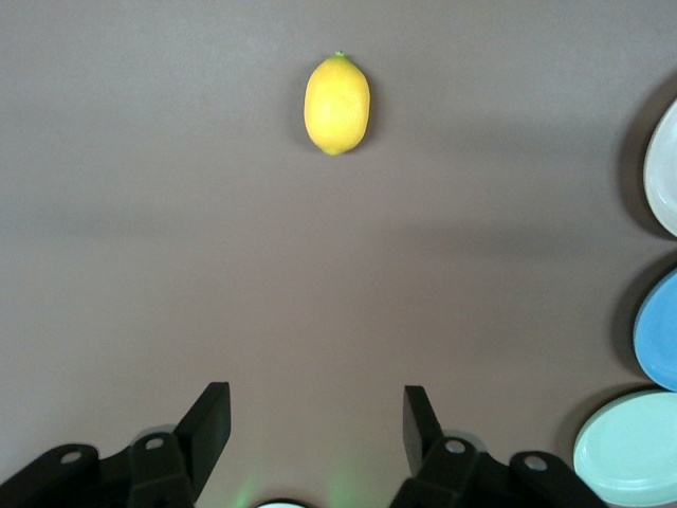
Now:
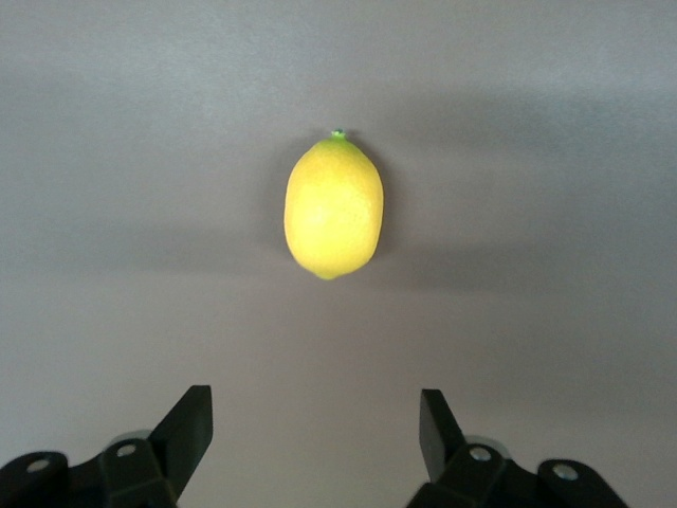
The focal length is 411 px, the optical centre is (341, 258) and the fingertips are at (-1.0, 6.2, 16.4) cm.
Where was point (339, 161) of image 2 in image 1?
[340, 67]
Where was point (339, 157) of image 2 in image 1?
[340, 65]
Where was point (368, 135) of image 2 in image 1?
[360, 57]
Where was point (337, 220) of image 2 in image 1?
[340, 104]
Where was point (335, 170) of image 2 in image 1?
[338, 73]
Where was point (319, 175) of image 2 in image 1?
[328, 76]
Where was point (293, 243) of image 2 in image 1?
[310, 124]
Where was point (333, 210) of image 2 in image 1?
[337, 97]
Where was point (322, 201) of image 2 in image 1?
[329, 92]
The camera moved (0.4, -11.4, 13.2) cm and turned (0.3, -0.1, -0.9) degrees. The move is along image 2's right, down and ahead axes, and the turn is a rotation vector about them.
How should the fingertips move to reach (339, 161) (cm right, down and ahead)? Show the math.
Match in image 1: (340, 67)
Lens distortion: small
With the camera's turn undone = (340, 67) rotated by (-0.3, 0.1, 0.9) degrees = (344, 70)
Parallax in y = 70 - 161 = -91 px
Pixels from centre = 70 - 258 = -188 px
Depth = (focal length * move down - pixels from centre * move ahead) / parallax = (411 * (-11.4) - (-188) * 13.2) / (-91) = (-4685.4 - (-2481.6)) / (-91) = -2203.8 / (-91) = 24.2 cm
Right of the camera = (x - centre x) * depth / focal length = (339 - 341) * 24.2 / 411 = -0.1 cm
Down from the camera = (y - centre y) * depth / focal length = (161 - 258) * 24.2 / 411 = -5.7 cm
From the fingertips = (right, down, depth) - fingertips = (-0.1, -5.7, 24.2) - (-1.0, 6.2, 16.4) = (0.9, -11.9, 7.8) cm
Between the fingers? no
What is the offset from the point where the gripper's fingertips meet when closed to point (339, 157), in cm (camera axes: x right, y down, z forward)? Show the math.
Match in image 1: (340, 65)
Lens distortion: small
With the camera's turn undone = (340, 65) rotated by (-0.3, 0.1, 0.9) degrees = (344, 68)
Parallax in y = 68 - 157 = -89 px
Pixels from centre = 68 - 258 = -190 px
Depth = (focal length * move down - pixels from centre * move ahead) / parallax = (411 * (-11.4) - (-190) * 13.2) / (-89) = (-4685.4 - (-2508)) / (-89) = -2177.4 / (-89) = 24.5 cm
Right of the camera = (x - centre x) * depth / focal length = (339 - 341) * 24.5 / 411 = -0.1 cm
Down from the camera = (y - centre y) * depth / focal length = (157 - 258) * 24.5 / 411 = -6.0 cm
From the fingertips = (right, down, depth) - fingertips = (-0.1, -6.0, 24.5) - (-1.0, 6.2, 16.4) = (0.9, -12.2, 8.1) cm
Between the fingers? no
